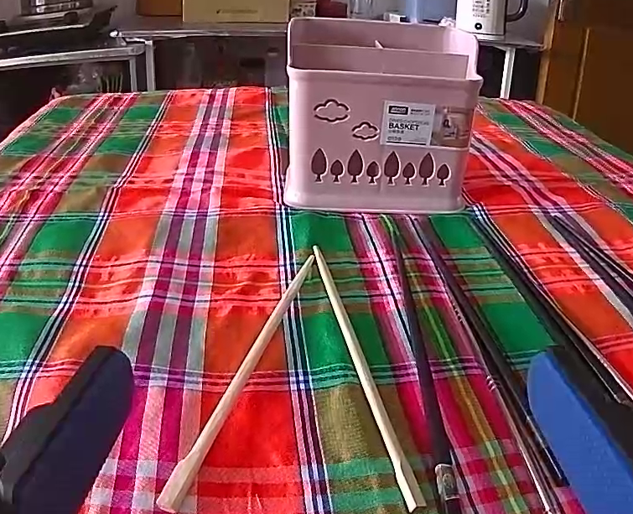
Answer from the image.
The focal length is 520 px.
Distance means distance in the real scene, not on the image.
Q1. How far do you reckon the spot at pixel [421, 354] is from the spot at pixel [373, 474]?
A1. 3.1 inches.

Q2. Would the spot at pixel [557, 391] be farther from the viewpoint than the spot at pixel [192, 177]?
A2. No.

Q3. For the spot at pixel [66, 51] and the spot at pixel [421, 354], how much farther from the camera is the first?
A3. 34.0 inches.

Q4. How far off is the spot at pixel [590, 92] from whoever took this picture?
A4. 56.4 inches.

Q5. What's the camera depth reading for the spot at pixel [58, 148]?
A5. 19.2 inches.

